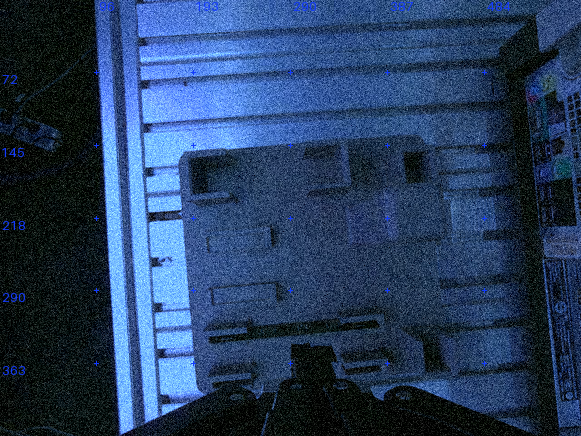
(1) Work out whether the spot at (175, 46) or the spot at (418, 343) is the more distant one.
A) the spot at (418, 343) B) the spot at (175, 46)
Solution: B
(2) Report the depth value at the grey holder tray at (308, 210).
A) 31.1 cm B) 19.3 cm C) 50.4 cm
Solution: A
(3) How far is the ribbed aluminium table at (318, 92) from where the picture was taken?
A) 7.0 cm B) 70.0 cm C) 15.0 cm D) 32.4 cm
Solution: D
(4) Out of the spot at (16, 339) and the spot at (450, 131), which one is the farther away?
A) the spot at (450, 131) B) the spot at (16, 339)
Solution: B
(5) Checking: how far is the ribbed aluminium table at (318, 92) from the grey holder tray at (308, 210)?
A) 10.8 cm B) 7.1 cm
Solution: A
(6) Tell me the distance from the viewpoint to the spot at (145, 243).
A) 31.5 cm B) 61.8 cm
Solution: A
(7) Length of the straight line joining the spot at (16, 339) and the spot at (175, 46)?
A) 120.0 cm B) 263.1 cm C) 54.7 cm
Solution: A
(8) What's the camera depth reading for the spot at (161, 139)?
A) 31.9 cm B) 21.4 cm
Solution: A
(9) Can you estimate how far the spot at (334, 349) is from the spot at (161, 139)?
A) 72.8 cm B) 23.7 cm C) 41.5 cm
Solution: B
